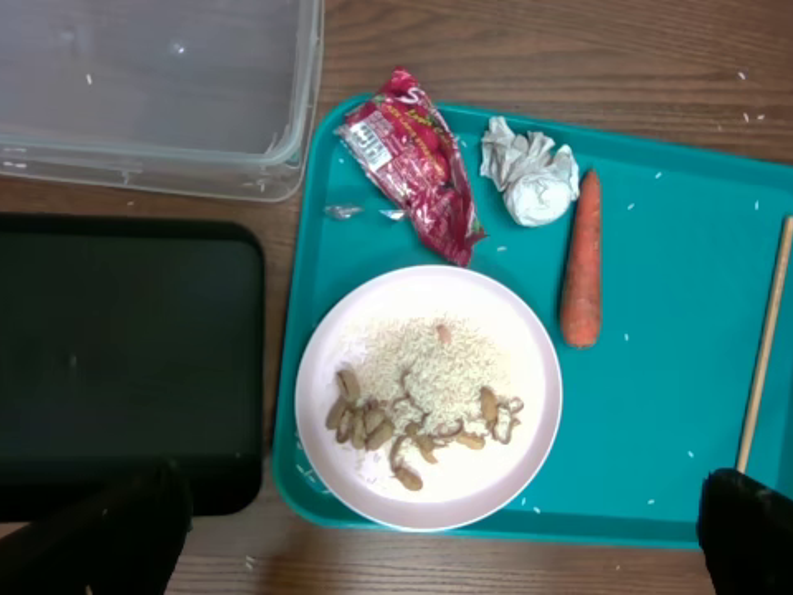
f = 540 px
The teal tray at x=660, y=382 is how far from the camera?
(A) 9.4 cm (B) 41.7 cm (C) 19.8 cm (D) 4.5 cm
B
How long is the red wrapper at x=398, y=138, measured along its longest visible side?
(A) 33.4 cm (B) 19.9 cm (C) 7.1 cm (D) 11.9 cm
D
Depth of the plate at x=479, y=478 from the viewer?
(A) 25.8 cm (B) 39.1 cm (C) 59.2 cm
B
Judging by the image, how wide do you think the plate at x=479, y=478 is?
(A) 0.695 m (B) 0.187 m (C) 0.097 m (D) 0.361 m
B
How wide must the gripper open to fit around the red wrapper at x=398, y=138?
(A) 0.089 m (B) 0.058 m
B
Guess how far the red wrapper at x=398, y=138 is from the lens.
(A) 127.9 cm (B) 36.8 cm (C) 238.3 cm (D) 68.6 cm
B
